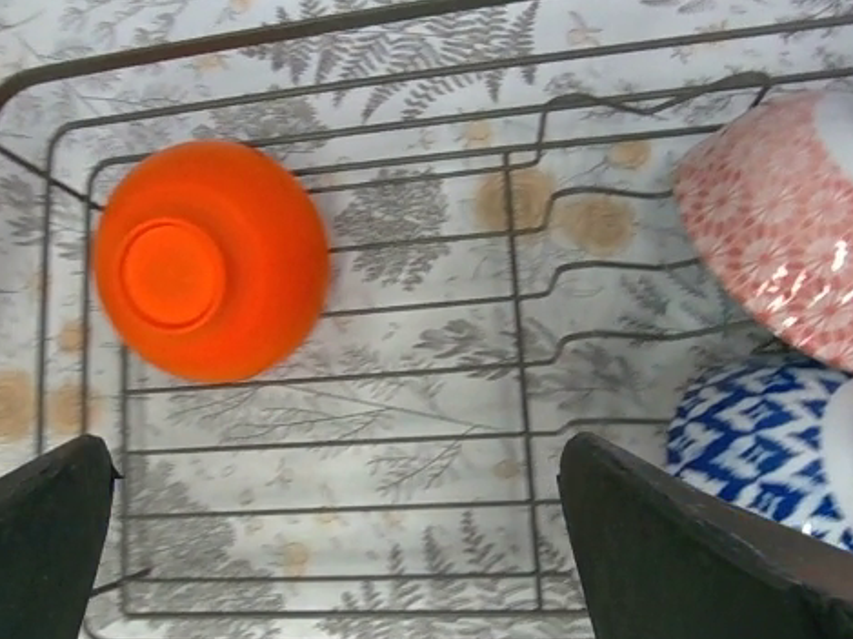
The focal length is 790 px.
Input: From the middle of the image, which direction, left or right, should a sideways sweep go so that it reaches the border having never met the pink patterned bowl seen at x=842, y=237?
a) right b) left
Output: b
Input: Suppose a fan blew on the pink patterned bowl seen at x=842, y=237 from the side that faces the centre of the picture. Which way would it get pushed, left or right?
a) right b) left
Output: a
